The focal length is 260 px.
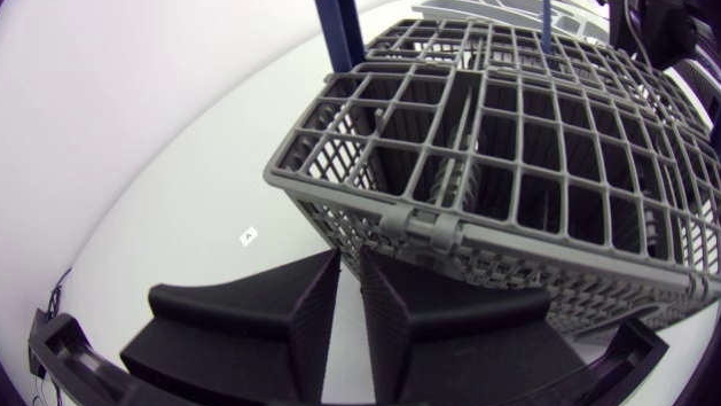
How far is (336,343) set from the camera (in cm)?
15.6

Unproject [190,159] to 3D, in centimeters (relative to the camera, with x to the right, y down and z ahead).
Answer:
(-26.8, -6.4, 34.4)

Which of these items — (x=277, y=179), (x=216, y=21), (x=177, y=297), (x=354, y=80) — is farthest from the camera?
(x=216, y=21)

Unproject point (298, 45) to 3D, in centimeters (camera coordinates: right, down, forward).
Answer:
(-14.8, -38.0, 53.3)

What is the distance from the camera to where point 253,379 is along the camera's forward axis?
0.103ft

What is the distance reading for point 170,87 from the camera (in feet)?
1.229

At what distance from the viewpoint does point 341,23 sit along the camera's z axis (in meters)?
0.094

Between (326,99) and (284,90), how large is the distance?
12.99 inches

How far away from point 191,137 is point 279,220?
316mm

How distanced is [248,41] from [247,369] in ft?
1.961

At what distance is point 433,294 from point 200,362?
4.8 centimetres

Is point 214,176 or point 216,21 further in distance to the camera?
point 216,21

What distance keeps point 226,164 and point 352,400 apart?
301 mm

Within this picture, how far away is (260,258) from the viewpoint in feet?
0.689

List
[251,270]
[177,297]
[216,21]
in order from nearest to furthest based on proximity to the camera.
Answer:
1. [177,297]
2. [251,270]
3. [216,21]

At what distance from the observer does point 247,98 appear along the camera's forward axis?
411 mm

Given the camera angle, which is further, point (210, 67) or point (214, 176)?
point (210, 67)

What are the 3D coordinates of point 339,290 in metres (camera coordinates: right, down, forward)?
(-0.014, 0.063, 0.178)

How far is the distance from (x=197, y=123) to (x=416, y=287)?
0.521m

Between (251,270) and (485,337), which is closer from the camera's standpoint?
(485,337)

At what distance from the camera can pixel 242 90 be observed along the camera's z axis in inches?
17.39

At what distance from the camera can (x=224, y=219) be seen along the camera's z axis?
249 millimetres

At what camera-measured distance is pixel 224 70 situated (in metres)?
0.442
